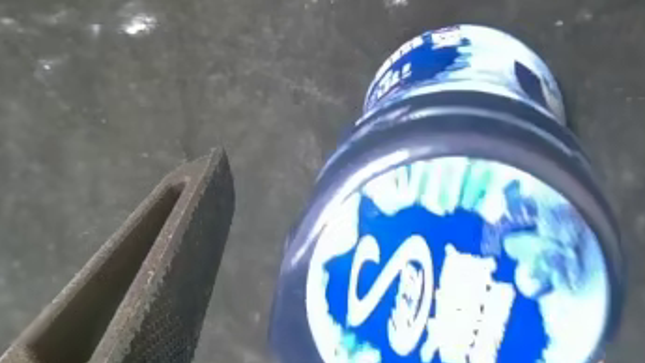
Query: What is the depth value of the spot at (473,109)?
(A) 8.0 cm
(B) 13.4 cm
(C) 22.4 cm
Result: A
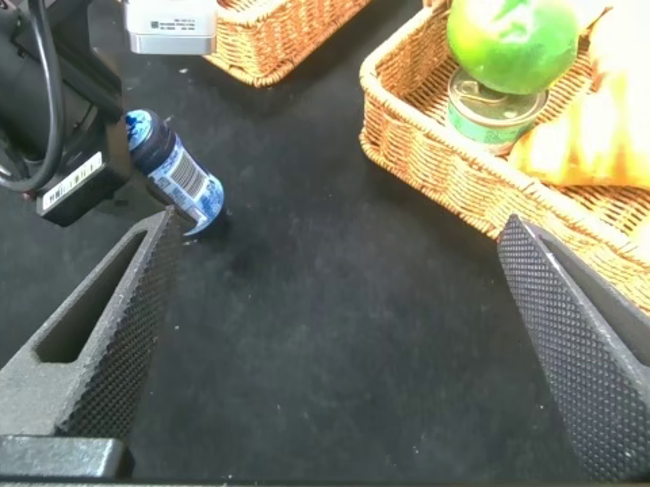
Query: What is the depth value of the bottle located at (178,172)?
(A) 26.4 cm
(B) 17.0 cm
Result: A
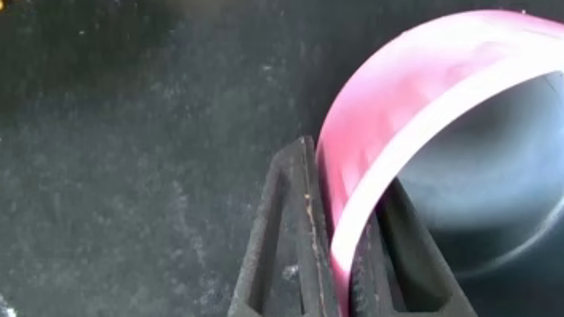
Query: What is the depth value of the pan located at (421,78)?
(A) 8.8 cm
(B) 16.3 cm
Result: A
